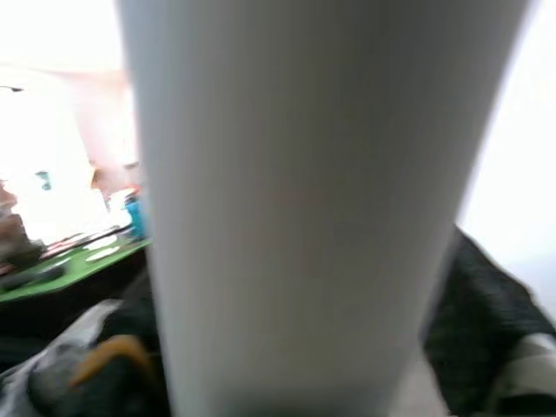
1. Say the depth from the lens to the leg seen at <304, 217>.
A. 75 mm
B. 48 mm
B. 48 mm
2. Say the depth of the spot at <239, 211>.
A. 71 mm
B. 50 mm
B. 50 mm
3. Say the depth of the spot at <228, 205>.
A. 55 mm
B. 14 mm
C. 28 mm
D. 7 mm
A. 55 mm
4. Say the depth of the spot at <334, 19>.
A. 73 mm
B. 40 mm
B. 40 mm
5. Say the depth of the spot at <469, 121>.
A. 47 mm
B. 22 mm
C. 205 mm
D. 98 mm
A. 47 mm
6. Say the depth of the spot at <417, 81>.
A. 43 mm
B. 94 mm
A. 43 mm
